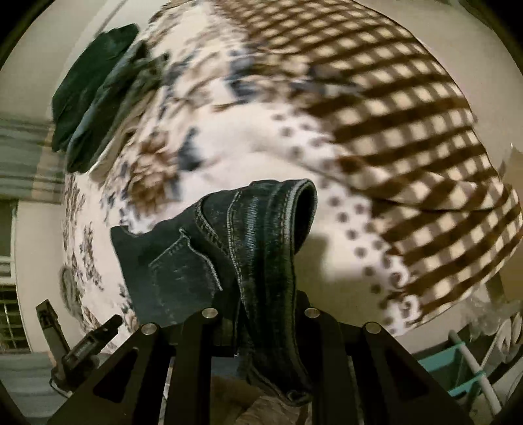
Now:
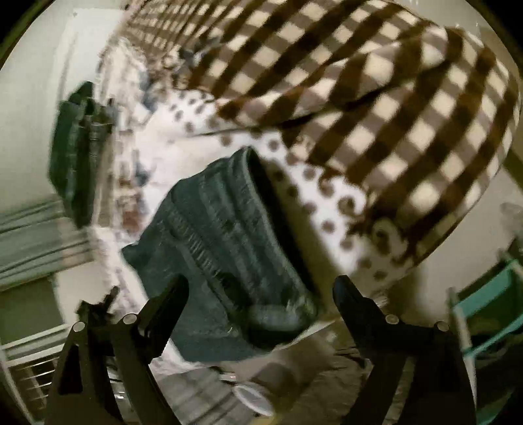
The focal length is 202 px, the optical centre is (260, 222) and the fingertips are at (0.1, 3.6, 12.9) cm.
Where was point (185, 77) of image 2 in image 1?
[311, 100]
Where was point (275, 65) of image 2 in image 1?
[397, 149]
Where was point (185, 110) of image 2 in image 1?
[297, 131]
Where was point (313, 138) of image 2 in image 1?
[394, 220]
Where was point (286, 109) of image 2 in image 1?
[390, 191]
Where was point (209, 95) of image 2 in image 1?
[328, 134]
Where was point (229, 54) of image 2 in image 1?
[366, 113]
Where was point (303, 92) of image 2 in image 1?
[407, 186]
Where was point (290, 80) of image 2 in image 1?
[398, 167]
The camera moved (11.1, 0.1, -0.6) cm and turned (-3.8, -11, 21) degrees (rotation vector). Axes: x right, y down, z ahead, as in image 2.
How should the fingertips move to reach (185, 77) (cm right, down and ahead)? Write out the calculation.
In image 1: (311, 100)
Lens distortion: too large to triangulate
Depth by eye ≈ 16.3 cm
Right of the camera ≈ -8.0 cm
Down from the camera ≈ -15.5 cm
From the fingertips = (right, down, depth) - fingertips = (-8.0, -15.5, 16.3) - (0.1, 3.6, 12.9) = (-8.1, -19.1, 3.4) cm
Between the fingers? no
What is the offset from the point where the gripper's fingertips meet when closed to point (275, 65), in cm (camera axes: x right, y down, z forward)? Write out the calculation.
In image 1: (397, 149)
Lens distortion: too large to triangulate
Depth by eye ≈ 12.9 cm
Right of the camera ≈ 1.3 cm
Down from the camera ≈ -13.1 cm
From the fingertips = (right, down, depth) - fingertips = (1.3, -13.1, 12.9) - (0.1, 3.6, 12.9) = (1.2, -16.7, 0.0) cm
Between the fingers? no
